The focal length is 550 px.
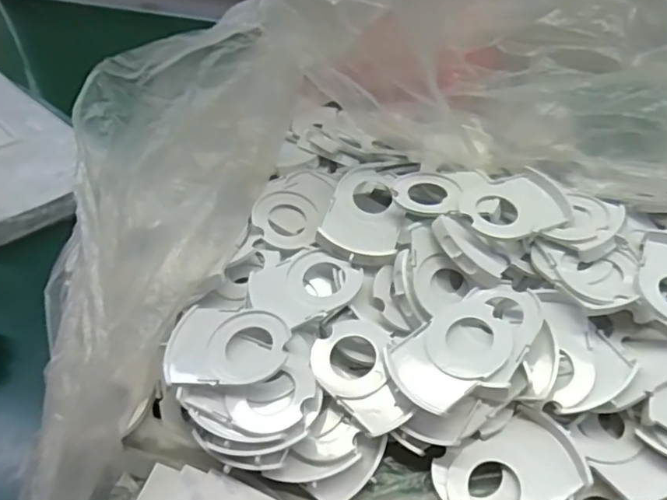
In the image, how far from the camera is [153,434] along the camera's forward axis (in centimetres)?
36.0

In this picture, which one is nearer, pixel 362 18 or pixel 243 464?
pixel 243 464

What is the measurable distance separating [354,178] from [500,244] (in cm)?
11.8

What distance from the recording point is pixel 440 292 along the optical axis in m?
0.363

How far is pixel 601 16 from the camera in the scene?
0.455 m

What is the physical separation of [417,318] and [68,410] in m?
0.209

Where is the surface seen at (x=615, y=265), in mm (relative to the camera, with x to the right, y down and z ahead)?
(189, 10, 349)

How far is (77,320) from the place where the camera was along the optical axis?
33.1cm

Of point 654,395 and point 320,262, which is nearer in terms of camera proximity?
point 654,395

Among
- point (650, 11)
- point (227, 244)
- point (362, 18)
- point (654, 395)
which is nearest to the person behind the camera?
point (654, 395)

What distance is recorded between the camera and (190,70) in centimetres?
44.4

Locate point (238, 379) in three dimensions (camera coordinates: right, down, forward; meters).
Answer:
(-0.056, 0.078, 0.329)

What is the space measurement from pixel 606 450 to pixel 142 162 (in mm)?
381

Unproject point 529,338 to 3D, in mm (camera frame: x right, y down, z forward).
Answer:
(121, 55, 324)

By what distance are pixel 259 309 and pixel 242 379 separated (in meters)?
0.050

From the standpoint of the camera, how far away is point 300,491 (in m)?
0.321

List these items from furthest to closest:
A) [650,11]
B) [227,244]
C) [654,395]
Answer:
[650,11], [227,244], [654,395]

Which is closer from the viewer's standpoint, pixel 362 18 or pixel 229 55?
pixel 362 18

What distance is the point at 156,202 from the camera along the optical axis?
430 mm

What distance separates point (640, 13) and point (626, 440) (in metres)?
0.354

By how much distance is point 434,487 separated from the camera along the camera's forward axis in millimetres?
314

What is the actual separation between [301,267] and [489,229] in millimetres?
132

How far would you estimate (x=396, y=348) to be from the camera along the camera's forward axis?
34.3 cm
